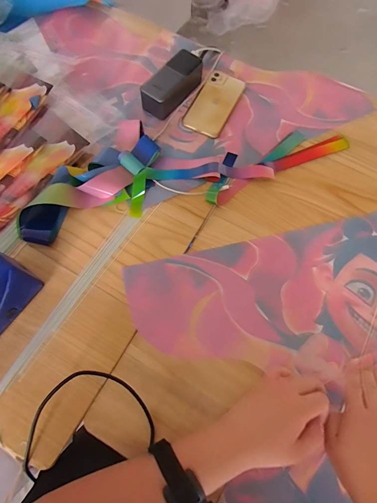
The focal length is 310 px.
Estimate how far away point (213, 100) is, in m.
0.596
